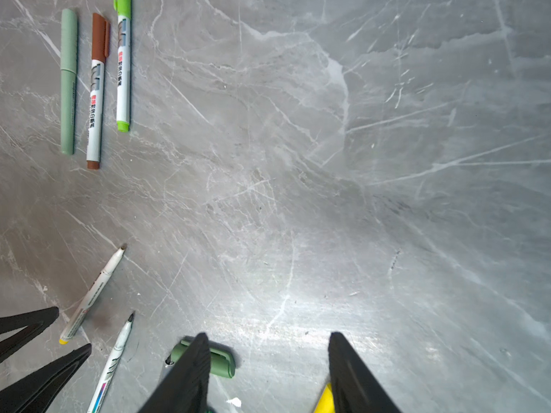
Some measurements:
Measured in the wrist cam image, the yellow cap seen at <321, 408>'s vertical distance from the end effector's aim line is 11.2 cm down.
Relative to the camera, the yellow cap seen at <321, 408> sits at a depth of 17.6 cm.
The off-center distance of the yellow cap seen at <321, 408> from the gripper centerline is 3.8 cm to the right.
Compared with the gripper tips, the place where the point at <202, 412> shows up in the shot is lower.
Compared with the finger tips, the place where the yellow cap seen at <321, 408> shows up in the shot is lower.
